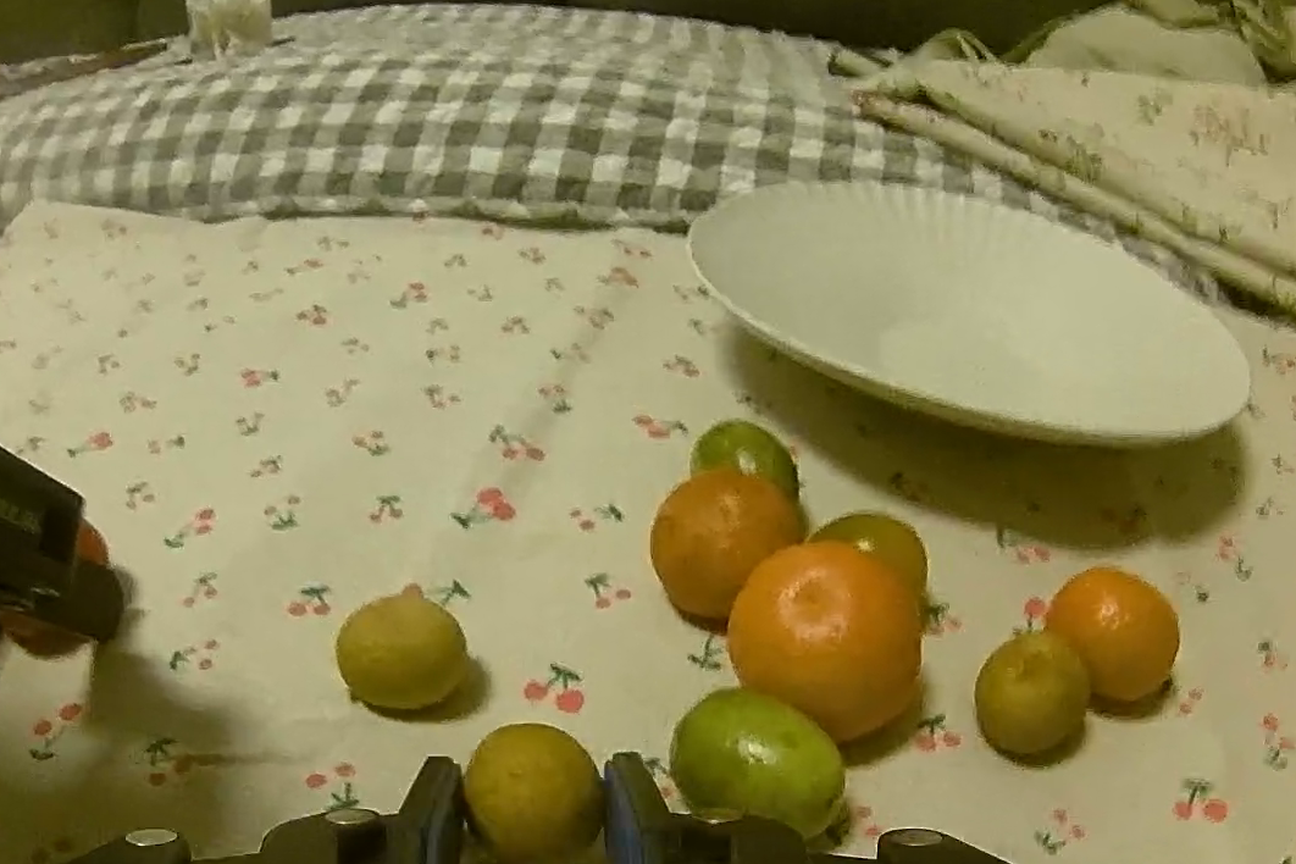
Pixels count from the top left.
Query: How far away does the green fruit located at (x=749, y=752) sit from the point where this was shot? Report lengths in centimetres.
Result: Estimated at 16.2 centimetres.
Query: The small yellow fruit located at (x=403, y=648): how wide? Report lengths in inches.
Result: About 1.1 inches, judging by the image.
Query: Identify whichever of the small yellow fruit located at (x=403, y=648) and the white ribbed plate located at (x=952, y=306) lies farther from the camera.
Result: I think the white ribbed plate.
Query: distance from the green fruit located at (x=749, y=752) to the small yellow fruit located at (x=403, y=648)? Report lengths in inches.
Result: Around 3.0 inches.
